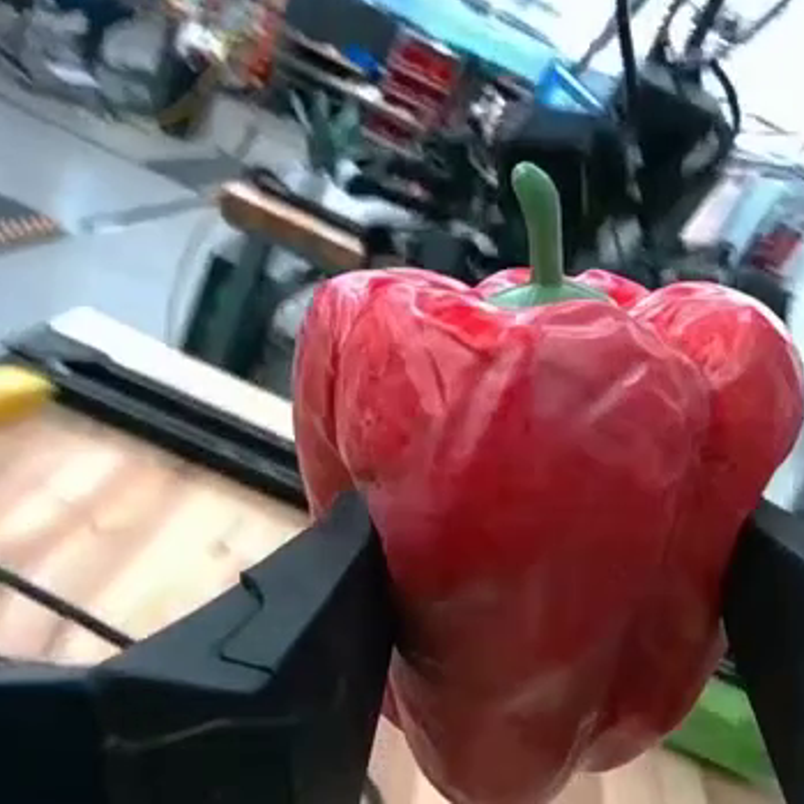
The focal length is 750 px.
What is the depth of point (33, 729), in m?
0.03
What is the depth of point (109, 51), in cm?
522.3
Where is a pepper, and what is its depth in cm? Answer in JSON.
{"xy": [551, 413], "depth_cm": 7.9}
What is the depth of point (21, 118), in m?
4.53
